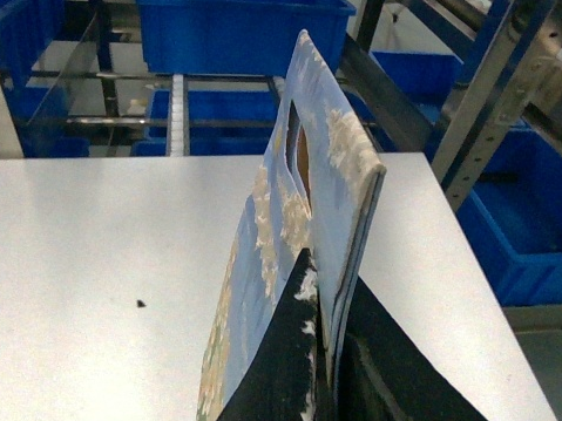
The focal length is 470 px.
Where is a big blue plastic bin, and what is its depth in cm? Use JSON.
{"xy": [205, 36], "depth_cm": 102.3}
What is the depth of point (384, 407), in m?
0.063
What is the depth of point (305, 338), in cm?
7.0
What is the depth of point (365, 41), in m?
1.312
